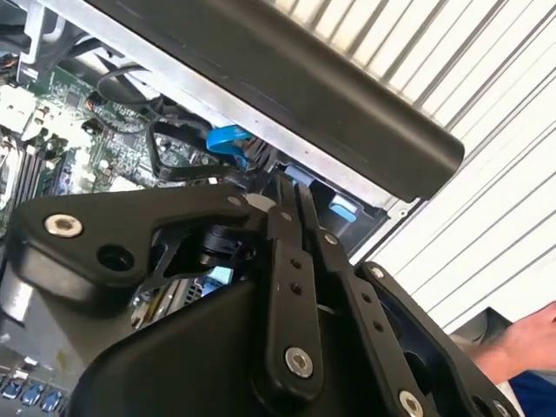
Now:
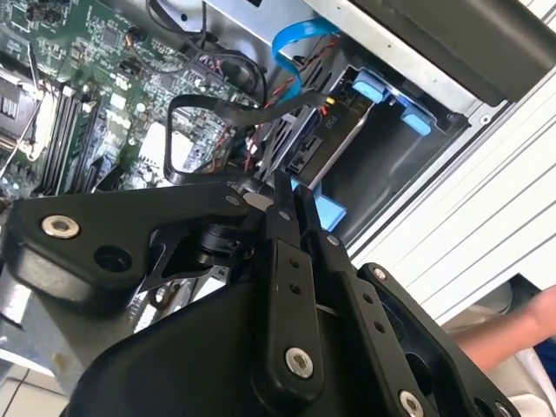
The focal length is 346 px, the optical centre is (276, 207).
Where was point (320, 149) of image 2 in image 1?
hidden
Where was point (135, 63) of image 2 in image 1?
[97, 124]
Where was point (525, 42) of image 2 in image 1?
[430, 150]
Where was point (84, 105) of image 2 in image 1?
[48, 163]
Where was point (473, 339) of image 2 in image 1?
hidden
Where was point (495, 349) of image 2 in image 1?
hidden
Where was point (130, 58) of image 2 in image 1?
[92, 119]
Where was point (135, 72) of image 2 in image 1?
[97, 132]
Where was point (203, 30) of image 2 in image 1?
[161, 96]
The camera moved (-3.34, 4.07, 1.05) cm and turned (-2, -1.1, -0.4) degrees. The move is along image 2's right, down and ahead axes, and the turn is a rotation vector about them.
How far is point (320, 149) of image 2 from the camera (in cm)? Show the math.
In image 1: hidden, so can't triangulate
Depth ≈ 20.5 cm
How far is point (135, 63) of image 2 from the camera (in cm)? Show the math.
In image 1: (97, 124)
Lens distortion: small
With the camera's turn undone = (97, 124) rotated by (2, 1.1, 0.4) degrees = (104, 111)
Parallax in y = 111 - 63 = 48 px
Pixels from centre = 111 - 207 = -96 px
Depth = (focal length · move down - pixels from centre · move ahead) / parallax = (346 · 4.07 - (-96) · 1.05) / 48 = (1408.22 - (-100.8)) / 48 = 1509.02 / 48 = 31.4 cm
